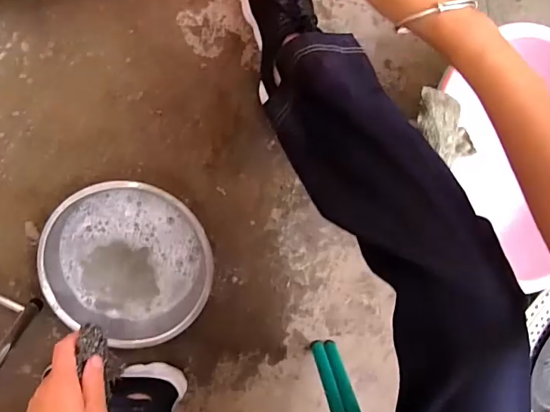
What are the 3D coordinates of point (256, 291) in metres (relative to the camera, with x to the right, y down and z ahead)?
(-0.029, 0.134, 0.727)

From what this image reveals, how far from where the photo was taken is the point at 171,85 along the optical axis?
0.643 metres

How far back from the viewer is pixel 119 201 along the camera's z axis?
24.92 inches

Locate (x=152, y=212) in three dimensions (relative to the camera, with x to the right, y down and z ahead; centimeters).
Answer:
(-17.1, 0.8, 64.3)

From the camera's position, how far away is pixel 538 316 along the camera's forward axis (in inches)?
27.12

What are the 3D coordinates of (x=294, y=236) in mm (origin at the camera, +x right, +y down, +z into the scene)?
(30, 46, 719)

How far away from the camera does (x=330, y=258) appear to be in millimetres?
739

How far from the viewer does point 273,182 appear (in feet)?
2.267

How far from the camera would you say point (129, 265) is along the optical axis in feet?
2.170

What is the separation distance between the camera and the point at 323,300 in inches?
29.68

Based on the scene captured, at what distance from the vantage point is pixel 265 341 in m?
0.754

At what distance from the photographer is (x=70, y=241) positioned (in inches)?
25.14
